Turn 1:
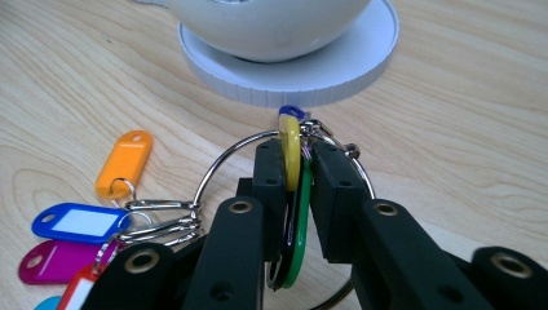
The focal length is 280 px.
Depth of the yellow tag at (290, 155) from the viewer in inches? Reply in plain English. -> As far as I can tell, the yellow tag at (290, 155) is 4 inches from the camera.
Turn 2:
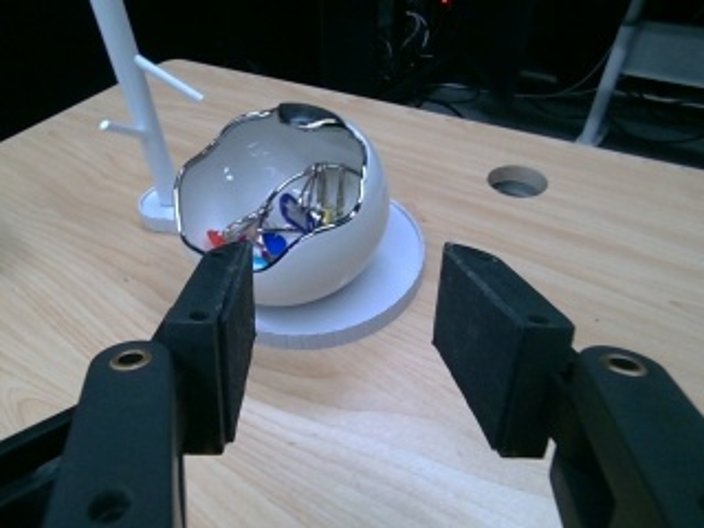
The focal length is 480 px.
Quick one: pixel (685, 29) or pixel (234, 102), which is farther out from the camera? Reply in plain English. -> Between pixel (234, 102) and pixel (685, 29), the greater distance from the camera belongs to pixel (685, 29).
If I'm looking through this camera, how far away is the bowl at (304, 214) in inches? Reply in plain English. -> The photo places the bowl at (304, 214) at a depth of 14 inches.
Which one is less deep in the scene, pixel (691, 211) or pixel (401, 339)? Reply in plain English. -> Comparing pixel (691, 211) and pixel (401, 339), the smaller distance from the camera belongs to pixel (401, 339).
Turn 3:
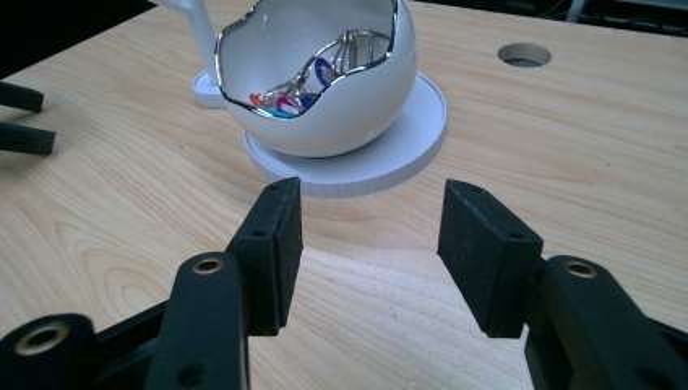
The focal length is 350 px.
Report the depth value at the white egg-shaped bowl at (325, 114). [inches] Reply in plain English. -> From where the picture was taken, the white egg-shaped bowl at (325, 114) is about 8 inches away.
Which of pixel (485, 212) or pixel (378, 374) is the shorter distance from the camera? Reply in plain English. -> Of pixel (485, 212) and pixel (378, 374), the one in front from the camera's view is pixel (485, 212).
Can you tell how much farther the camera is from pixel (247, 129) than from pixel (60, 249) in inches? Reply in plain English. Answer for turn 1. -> Along the depth axis, pixel (247, 129) lies beyond pixel (60, 249) by 2 inches.
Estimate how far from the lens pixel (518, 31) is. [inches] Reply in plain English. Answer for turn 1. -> The distance from the camera to pixel (518, 31) is 9 inches.
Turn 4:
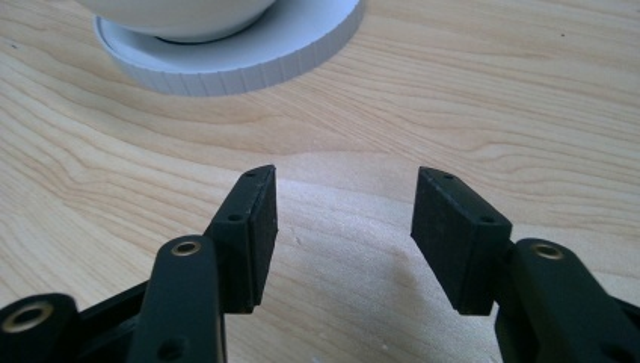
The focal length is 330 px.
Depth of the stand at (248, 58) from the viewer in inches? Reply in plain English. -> The camera sees the stand at (248, 58) at a depth of 7 inches.
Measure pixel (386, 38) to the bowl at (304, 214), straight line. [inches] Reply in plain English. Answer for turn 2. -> A string stretched from pixel (386, 38) to the bowl at (304, 214) would measure 62 inches.
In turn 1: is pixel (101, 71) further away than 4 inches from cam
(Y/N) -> Y.
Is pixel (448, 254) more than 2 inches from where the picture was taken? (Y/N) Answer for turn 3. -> Y.
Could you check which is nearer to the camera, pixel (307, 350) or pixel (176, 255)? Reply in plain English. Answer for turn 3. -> Looking at pixel (307, 350) and pixel (176, 255), what sits nearer the lens is pixel (307, 350).
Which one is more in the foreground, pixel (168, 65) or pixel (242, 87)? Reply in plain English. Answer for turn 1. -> Between pixel (168, 65) and pixel (242, 87), the one that comes first in depth is pixel (242, 87).
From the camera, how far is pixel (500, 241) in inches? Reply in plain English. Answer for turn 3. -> Relative to the camera, pixel (500, 241) sits at a depth of 3 inches.
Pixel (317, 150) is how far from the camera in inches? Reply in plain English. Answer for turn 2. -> Along the camera's viewing axis, pixel (317, 150) is 14 inches out.
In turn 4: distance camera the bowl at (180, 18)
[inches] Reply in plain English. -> The camera sees the bowl at (180, 18) at a depth of 6 inches.
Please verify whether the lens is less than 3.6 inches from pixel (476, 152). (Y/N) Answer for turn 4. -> N.
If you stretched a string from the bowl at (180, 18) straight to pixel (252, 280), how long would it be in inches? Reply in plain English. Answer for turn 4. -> The segment joining the bowl at (180, 18) and pixel (252, 280) has a length of 5 inches.
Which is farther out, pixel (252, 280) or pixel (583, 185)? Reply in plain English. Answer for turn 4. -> Between pixel (252, 280) and pixel (583, 185), the object deeper in the scene is pixel (583, 185).
